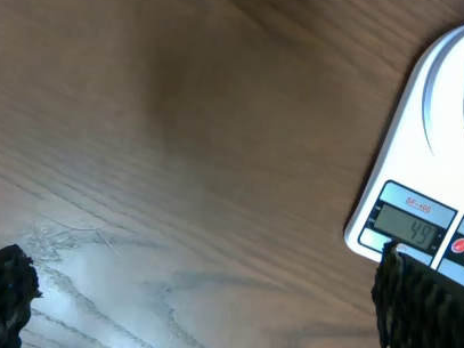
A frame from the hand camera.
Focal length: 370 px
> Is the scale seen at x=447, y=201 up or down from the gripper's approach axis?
It's down.
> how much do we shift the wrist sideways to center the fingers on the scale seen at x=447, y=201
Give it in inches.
From here, 7.4 inches to the right.
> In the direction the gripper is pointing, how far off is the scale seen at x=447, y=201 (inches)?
6.6 inches from the fingertips.
